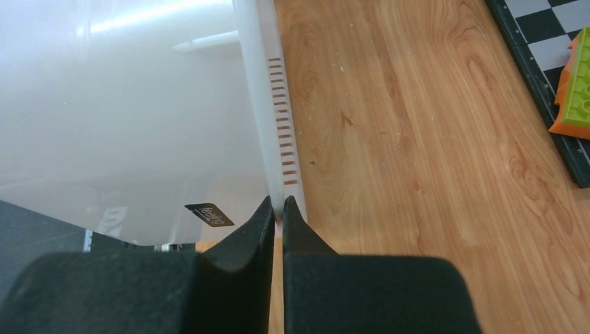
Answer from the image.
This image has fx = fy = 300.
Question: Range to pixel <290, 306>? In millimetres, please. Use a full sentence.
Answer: The depth of pixel <290, 306> is 31 millimetres.

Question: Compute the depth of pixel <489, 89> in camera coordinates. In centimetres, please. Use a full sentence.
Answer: From the lens, pixel <489, 89> is about 32.9 centimetres away.

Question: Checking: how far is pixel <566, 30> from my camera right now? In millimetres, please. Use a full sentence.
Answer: The depth of pixel <566, 30> is 308 millimetres.

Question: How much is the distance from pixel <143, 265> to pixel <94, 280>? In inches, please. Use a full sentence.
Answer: Pixel <143, 265> and pixel <94, 280> sit about 0.2 inches from each other.

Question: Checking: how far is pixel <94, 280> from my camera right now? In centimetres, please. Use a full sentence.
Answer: From the viewpoint of this photo, pixel <94, 280> is 3.3 centimetres away.

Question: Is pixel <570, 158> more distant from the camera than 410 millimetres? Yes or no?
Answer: No

